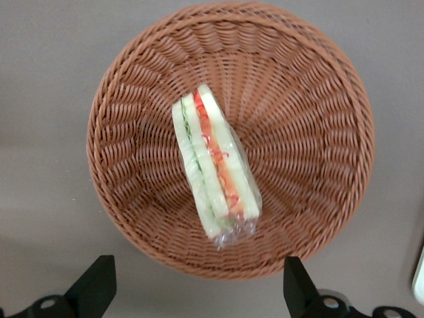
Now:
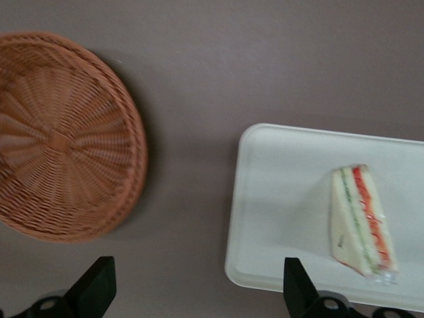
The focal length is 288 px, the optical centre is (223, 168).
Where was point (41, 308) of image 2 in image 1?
on the gripper
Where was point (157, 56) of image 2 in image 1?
[366, 35]
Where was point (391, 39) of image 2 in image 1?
out of view
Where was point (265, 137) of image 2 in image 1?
out of view
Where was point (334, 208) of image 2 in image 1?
out of view
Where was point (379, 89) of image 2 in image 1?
out of view
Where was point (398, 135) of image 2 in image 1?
out of view
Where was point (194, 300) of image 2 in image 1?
out of view
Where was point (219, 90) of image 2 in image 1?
out of view
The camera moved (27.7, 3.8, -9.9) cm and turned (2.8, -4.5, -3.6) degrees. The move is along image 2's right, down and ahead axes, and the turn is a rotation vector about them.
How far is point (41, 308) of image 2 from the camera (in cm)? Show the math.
Match in image 1: it moves with the camera, so can't triangulate
Depth ≈ 10.1 cm
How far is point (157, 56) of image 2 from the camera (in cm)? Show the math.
Match in image 1: (366, 35)
Lens distortion: small
Without the rotation = (366, 35) rotated by (-2.8, 4.5, 3.6) degrees = (400, 56)
Parallax in x = 400 - 157 = 243 px
Pixels from centre = 400 - 223 = 177 px
Depth = (focal length × move right - pixels from centre × move ahead) / parallax = (288 × 27.7 - 177 × (-9.9)) / 243 = (7977.6 - (-1752.3)) / 243 = 9729.9 / 243 = 40.0 cm
